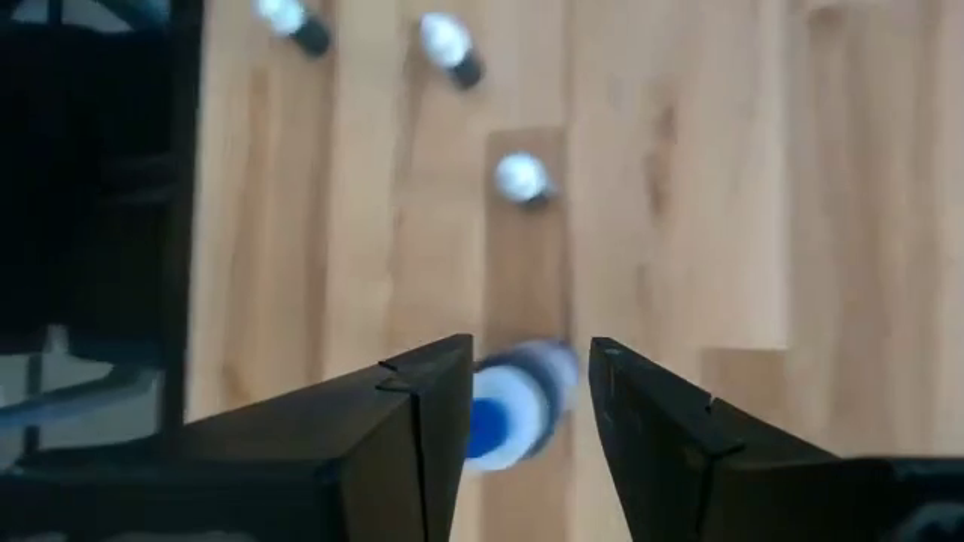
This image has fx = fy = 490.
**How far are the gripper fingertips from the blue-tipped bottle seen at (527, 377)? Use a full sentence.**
From the fingertips, the distance to the blue-tipped bottle seen at (527, 377) comes to 1.4in.

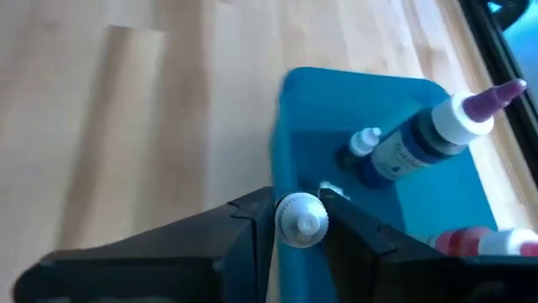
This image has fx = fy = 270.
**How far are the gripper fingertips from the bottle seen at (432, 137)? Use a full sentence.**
From the fingertips, the distance to the bottle seen at (432, 137) comes to 4.1in.

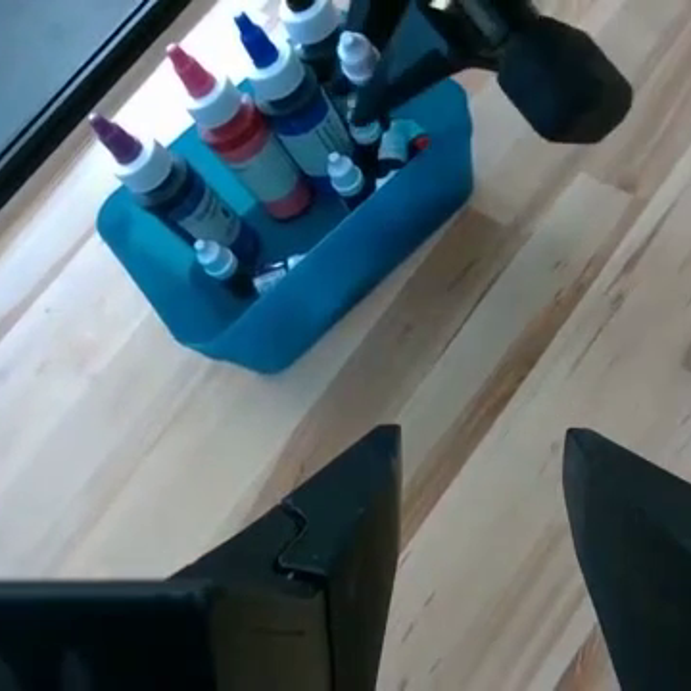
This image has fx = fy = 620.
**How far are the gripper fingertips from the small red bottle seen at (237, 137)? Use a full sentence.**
From the fingertips, the distance to the small red bottle seen at (237, 137) comes to 10.7in.

